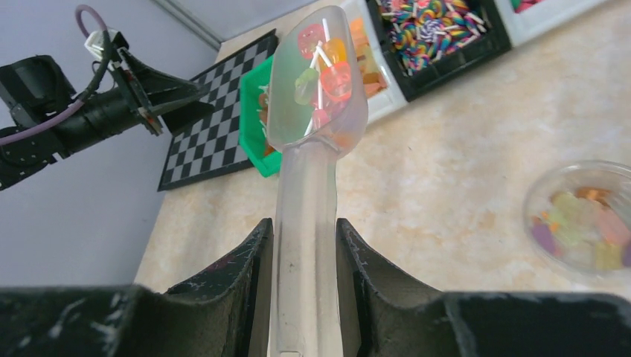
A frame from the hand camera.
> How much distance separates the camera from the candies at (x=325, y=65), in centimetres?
Approx. 17.5 cm
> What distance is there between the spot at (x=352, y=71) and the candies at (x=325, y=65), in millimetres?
Approx. 15 mm
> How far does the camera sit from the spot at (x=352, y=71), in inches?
Approx. 6.7 in
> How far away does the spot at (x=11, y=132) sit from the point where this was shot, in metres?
Approx. 0.364 m
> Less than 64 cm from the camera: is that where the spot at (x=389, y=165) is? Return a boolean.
True
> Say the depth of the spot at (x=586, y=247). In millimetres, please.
Approx. 263 mm
